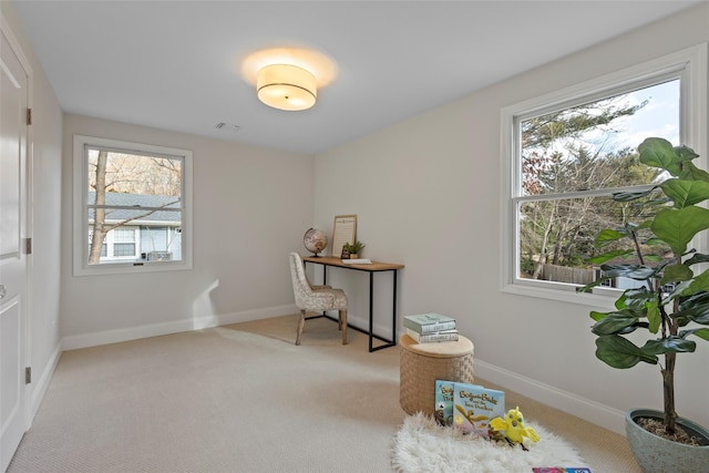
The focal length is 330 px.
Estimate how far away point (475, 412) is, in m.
1.834
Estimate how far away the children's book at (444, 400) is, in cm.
191.8
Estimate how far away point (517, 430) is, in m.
1.734
